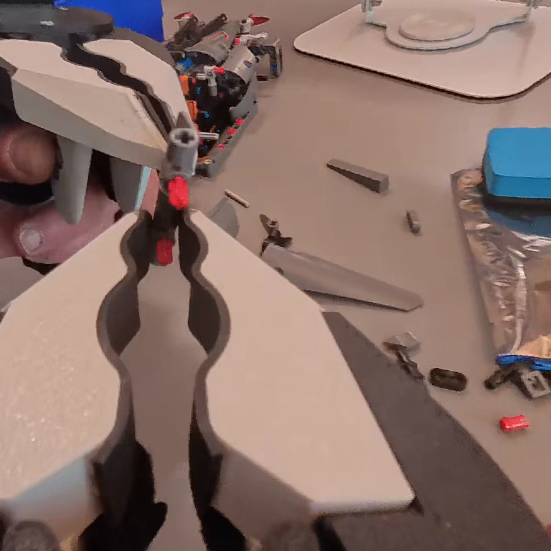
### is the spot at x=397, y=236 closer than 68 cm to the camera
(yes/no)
yes

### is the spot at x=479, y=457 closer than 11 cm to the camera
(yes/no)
yes

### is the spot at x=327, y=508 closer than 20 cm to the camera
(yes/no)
yes

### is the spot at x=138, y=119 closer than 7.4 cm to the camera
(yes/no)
no

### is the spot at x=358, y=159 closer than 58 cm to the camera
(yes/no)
yes

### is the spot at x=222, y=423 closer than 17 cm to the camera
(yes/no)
yes

